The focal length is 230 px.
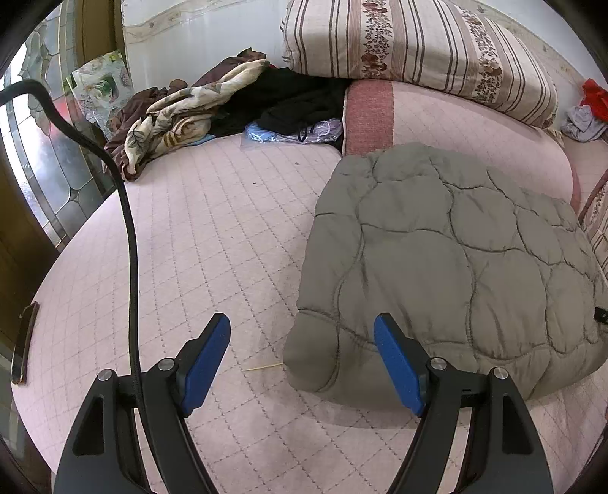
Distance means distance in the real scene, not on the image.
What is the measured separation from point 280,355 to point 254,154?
0.409 metres

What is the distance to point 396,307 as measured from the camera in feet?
0.448

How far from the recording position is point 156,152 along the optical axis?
48.1cm

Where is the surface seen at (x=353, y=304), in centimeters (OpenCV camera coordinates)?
(3.2, 3.2, 14.3)

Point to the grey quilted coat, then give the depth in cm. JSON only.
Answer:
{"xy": [448, 258], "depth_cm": 15.3}

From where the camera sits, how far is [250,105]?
531 millimetres

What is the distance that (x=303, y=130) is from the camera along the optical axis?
500 mm

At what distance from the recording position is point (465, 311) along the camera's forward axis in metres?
0.124

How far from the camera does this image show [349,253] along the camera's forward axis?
0.173 metres

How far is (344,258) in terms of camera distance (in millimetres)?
171

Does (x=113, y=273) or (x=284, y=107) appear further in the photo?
(x=284, y=107)

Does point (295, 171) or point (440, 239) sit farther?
point (295, 171)

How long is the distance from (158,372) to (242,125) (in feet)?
2.034

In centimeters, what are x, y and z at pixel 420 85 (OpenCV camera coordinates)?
(27.7, -39.9, 39.3)

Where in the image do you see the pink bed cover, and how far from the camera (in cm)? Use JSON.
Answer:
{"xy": [213, 236], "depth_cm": 30.9}

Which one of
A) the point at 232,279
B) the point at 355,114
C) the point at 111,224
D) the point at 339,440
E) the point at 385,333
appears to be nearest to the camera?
the point at 385,333

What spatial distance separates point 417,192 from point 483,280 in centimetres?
10.6

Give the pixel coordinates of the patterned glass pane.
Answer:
(42,160)

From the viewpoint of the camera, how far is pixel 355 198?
0.223 metres

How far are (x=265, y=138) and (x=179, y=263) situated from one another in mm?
363
